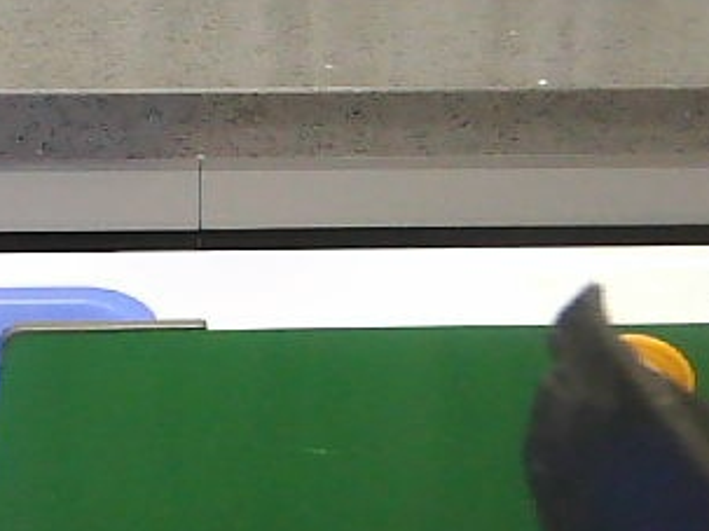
range to pixel (111,347): 17 inches
measured depth of pixel (153,422): 15 inches
distance from camera to pixel (548,256): 25 inches
lens-to-pixel (263,24) distance: 27 inches
pixel (668,312) rearward offset from pixel (188,525): 10 inches
pixel (553,185) distance to camera: 25 inches
distance between pixel (548,256) and pixel (153,422): 12 inches
estimated 3D distance, pixel (263,24) to pixel (668,312): 11 inches
